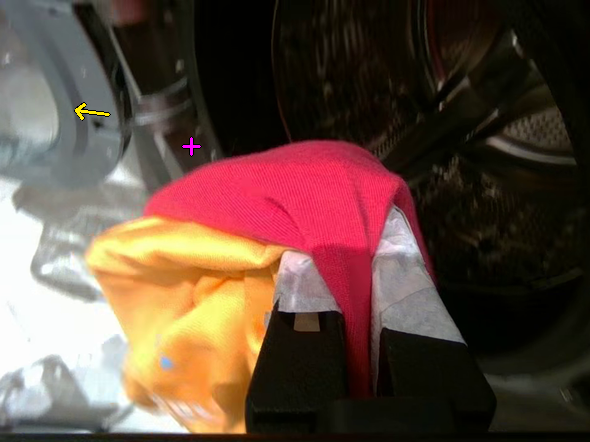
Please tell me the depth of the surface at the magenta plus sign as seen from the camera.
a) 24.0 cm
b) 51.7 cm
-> b
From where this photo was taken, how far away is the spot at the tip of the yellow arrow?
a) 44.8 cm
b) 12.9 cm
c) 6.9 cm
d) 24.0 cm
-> a
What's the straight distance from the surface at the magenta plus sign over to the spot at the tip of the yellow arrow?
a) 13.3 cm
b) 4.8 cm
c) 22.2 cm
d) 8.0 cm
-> a
